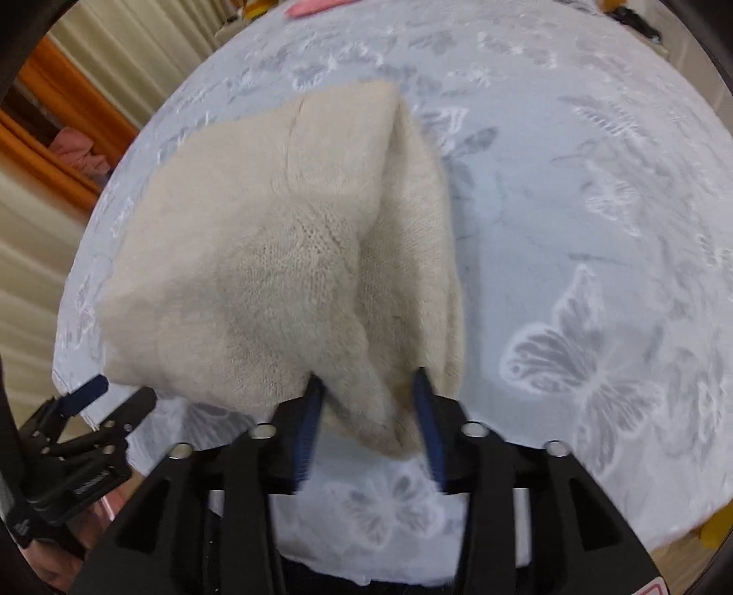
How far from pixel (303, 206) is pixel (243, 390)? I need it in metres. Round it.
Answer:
0.09 metres
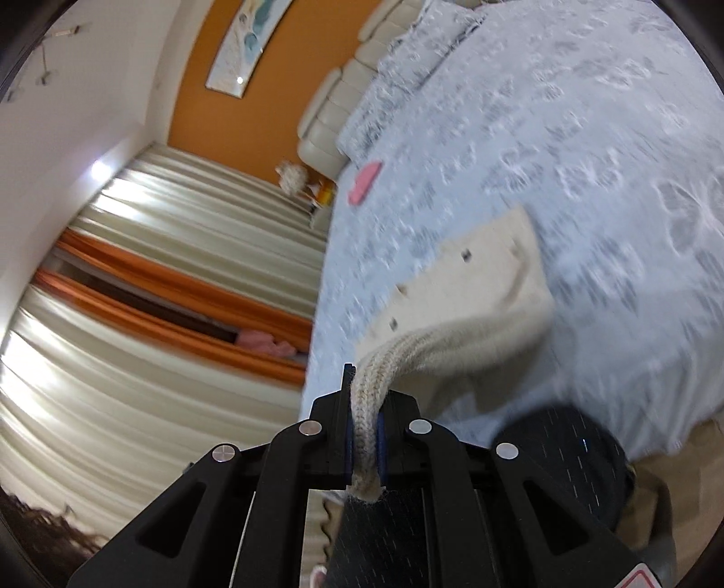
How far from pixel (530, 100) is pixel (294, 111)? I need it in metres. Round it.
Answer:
1.90 metres
